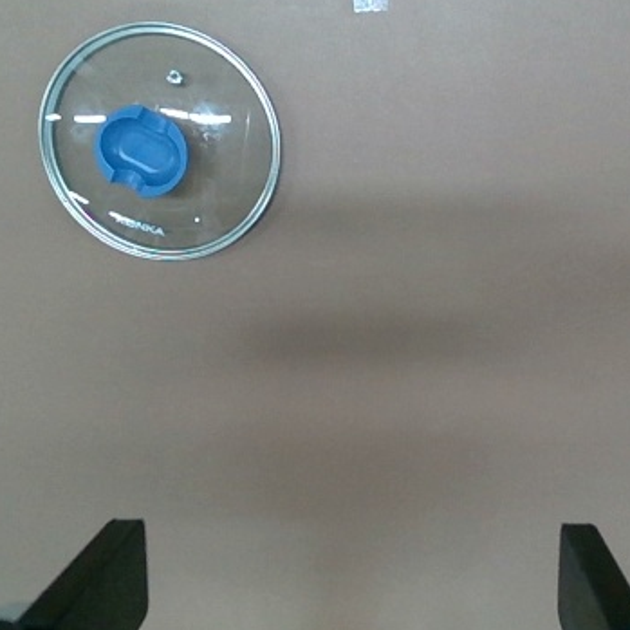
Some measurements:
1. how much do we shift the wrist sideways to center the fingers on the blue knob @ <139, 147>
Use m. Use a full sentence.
The horizontal offset in the image from the tool tip to the blue knob @ <139, 147> is 0.162 m to the left.
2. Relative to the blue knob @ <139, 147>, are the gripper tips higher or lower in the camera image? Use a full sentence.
In the camera image, the gripper tips appear lower than the blue knob @ <139, 147>.
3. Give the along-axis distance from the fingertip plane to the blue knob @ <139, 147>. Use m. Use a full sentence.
For the fingertips to be even with the blue knob @ <139, 147>, the arm must advance 0.306 m.
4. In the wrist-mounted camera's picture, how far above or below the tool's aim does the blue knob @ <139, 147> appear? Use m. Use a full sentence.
The gripper-frame vertical offset from the gripper line to the blue knob @ <139, 147> comes out to 0.118 m up.
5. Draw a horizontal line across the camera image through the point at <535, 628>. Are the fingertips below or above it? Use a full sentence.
In the camera image, the fingertips are above the point at <535, 628>.
